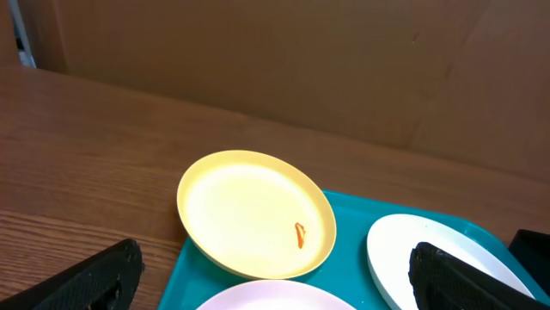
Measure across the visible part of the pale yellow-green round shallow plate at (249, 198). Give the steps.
True span ≈ 17.8 cm
Edges: (180, 214), (333, 214)
Span in the image = 333 − 180 = 153 px
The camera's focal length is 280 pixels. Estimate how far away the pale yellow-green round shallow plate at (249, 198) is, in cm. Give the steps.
Depth = focal length × true span ÷ span in the image = 280 × 17.8 ÷ 153 = 32.6 cm
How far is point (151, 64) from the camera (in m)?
0.583
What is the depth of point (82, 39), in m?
0.567
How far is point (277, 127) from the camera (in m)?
0.585
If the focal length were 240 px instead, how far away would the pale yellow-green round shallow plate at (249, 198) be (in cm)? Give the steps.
Depth = focal length × true span ÷ span in the image = 240 × 17.8 ÷ 153 = 27.9 cm
